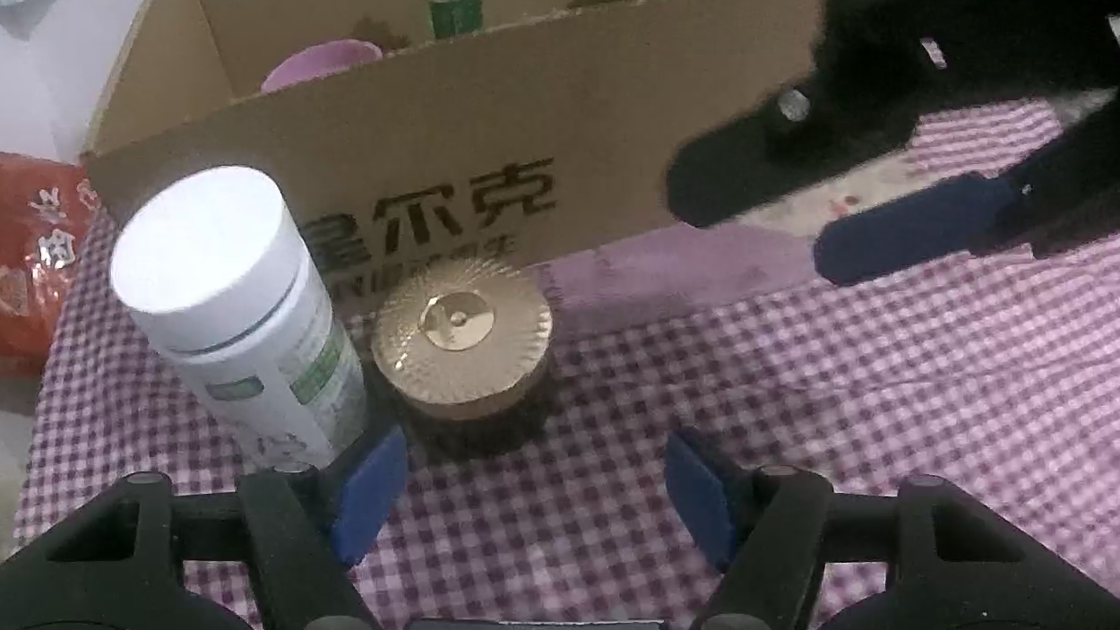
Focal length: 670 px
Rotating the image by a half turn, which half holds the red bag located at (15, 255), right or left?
Right.
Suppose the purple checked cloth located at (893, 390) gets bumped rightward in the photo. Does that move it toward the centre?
No.
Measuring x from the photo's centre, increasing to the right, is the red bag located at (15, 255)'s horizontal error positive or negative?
Negative.
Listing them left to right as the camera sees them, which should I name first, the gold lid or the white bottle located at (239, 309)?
The white bottle.
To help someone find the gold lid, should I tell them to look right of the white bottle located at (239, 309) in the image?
Yes.
